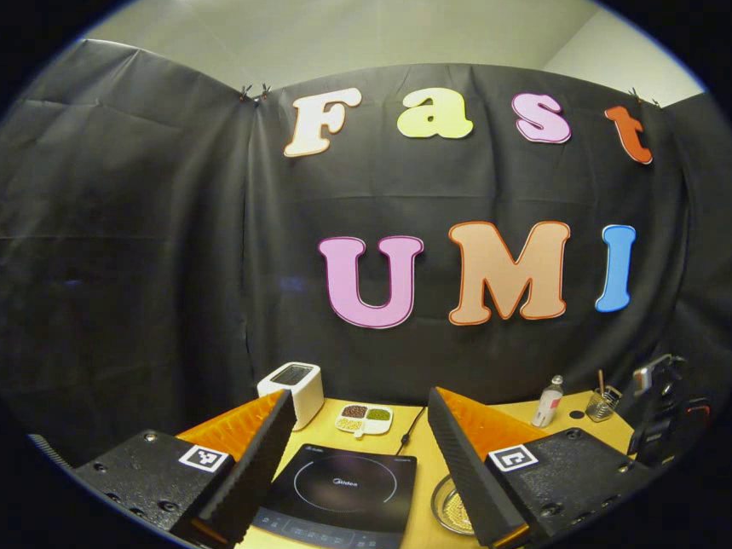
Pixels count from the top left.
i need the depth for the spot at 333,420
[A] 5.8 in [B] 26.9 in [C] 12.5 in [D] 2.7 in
B

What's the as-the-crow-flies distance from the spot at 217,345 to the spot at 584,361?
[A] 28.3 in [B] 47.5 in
B

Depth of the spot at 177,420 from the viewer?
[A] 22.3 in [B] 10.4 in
A

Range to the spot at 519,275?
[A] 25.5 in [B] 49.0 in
A

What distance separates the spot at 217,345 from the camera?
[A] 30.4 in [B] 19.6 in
A

